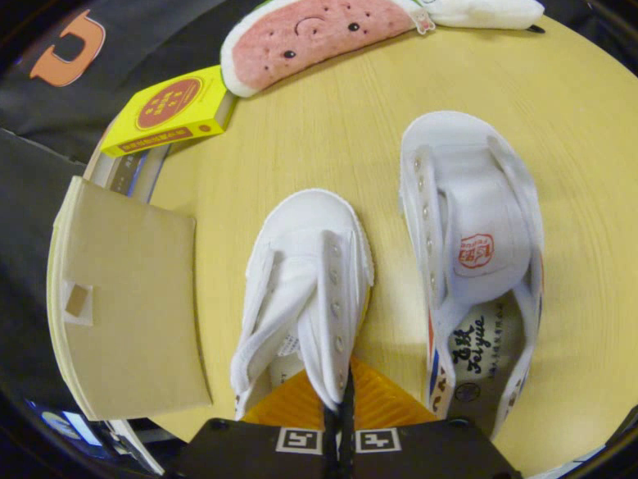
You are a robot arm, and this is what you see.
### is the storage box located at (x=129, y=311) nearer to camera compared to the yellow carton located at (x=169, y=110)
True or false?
True

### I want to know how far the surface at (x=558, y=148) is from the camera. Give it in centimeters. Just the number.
14.2

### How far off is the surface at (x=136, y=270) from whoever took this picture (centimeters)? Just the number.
21.1

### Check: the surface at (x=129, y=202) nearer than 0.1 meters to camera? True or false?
False

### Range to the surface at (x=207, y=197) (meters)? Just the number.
0.302

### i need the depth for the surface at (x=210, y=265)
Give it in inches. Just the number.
10.5

